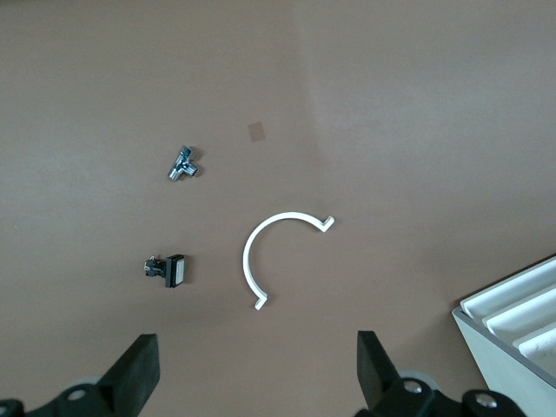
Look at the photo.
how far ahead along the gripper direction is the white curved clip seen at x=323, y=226 ~39.2 cm.
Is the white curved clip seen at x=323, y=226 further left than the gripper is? No.
